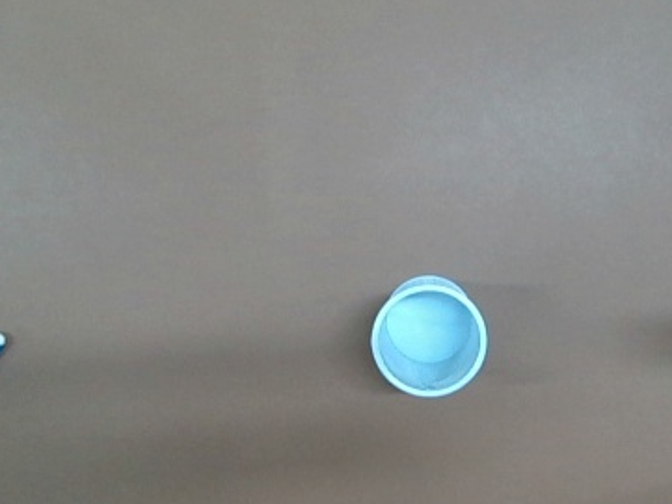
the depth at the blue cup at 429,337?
About 64.7 cm.
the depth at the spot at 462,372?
About 56.8 cm.
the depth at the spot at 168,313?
About 68.6 cm.
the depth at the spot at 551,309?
About 63.9 cm.
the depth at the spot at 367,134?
About 65.4 cm.
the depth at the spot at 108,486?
About 70.1 cm.
